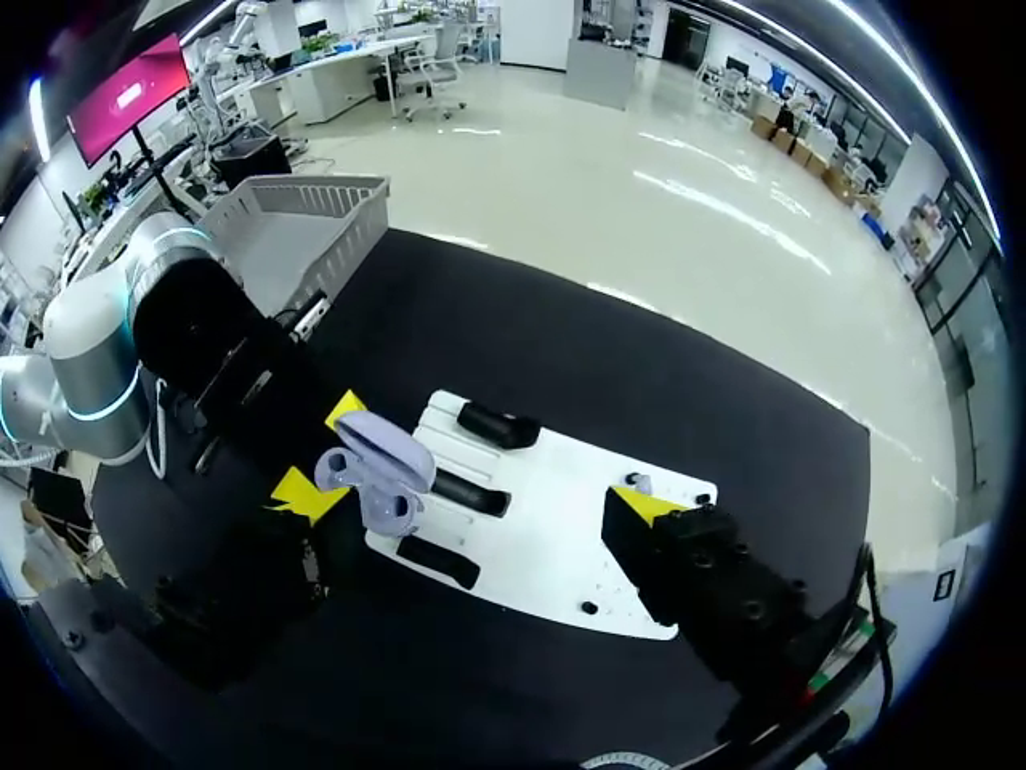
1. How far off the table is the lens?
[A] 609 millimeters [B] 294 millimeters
B
